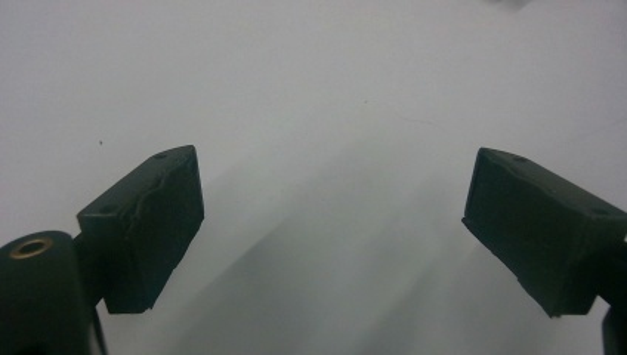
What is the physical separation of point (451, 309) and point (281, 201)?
7.0cm

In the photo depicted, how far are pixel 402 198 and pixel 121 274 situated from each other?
0.316 feet

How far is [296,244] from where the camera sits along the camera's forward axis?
0.116 meters

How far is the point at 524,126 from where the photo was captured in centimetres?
14.4

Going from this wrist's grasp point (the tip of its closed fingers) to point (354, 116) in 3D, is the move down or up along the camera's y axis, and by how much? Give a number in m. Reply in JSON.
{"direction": "up", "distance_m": 0.024}

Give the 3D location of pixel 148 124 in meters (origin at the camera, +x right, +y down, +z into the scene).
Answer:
(-0.077, -0.025, 0.149)

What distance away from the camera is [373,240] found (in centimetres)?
11.6

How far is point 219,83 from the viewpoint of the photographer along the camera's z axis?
0.163 metres

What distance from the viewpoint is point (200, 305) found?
0.345 ft

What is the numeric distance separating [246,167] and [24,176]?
3.69 inches

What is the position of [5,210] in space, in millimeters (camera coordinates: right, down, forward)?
(-121, 13, 126)

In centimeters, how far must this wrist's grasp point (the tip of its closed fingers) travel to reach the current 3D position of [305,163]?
2.9

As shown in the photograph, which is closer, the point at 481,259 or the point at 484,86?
the point at 481,259

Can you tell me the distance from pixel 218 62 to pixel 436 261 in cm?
14.5

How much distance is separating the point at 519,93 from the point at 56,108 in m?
0.226

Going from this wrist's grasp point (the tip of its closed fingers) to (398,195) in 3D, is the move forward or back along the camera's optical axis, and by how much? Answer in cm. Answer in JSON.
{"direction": "forward", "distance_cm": 1.8}

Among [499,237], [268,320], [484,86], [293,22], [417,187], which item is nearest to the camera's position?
[499,237]

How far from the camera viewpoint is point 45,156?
0.140 metres

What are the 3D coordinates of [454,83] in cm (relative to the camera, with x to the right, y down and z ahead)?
(7.1, -4.7, 16.0)

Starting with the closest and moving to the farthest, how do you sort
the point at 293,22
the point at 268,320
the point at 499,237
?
the point at 499,237
the point at 268,320
the point at 293,22

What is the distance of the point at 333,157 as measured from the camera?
0.137 meters

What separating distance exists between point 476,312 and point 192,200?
0.310ft

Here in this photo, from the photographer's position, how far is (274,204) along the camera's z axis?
0.411 ft

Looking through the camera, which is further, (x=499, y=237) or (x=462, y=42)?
(x=462, y=42)

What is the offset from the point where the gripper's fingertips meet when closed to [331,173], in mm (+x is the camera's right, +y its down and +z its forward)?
(3, 3, 25)

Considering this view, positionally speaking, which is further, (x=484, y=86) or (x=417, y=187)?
(x=484, y=86)

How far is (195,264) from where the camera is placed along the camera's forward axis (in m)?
0.113
